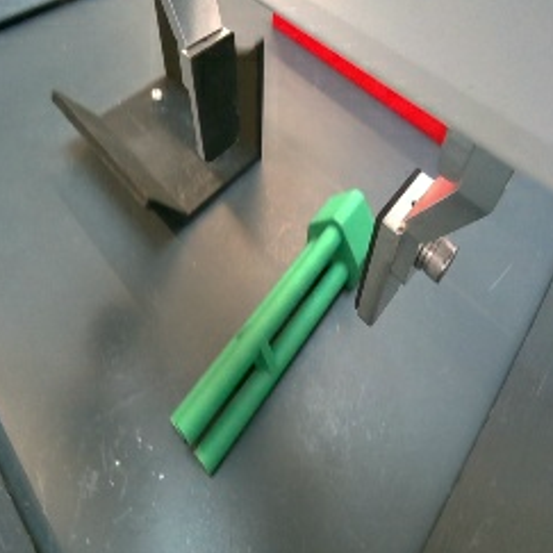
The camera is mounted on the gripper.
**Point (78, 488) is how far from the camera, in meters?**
0.176 m

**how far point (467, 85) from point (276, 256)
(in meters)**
0.191 m

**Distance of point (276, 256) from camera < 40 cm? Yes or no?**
yes

